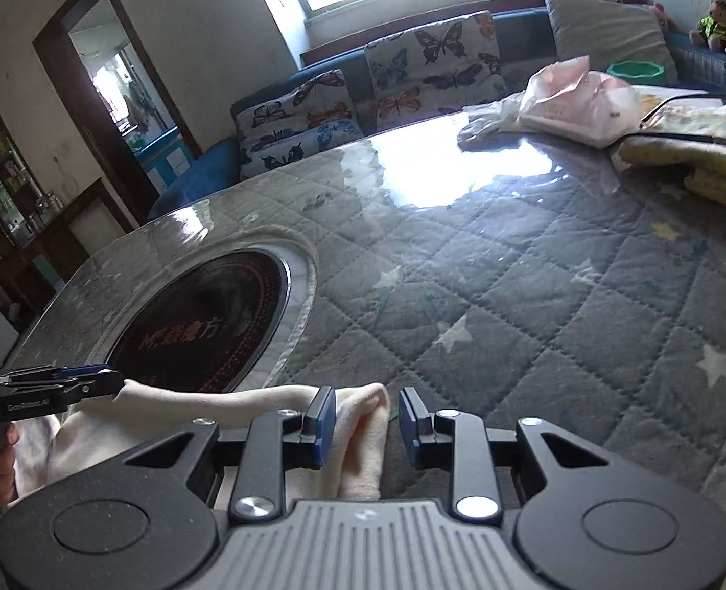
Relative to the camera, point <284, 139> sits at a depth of 166 cm.
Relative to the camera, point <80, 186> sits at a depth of 232 cm.
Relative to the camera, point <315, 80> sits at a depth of 159 cm.
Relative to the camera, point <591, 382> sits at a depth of 15 cm.
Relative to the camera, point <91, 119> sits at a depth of 203 cm.
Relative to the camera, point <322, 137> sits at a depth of 159 cm.
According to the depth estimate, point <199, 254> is 43 cm from the camera.
